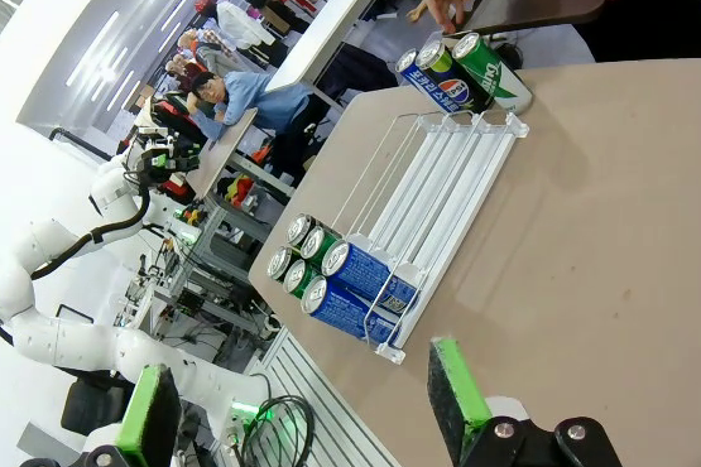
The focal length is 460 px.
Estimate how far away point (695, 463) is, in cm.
24.6
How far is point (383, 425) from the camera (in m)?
0.559
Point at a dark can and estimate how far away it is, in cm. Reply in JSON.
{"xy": [433, 61], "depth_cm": 65.4}
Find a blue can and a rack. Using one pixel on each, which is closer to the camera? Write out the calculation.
Blue can: at (347, 264), depth ≈ 55.9 cm
Rack: at (417, 213), depth ≈ 72.2 cm
Depths: 55.9 < 72.2
Answer: blue can
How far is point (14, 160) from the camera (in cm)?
351.4
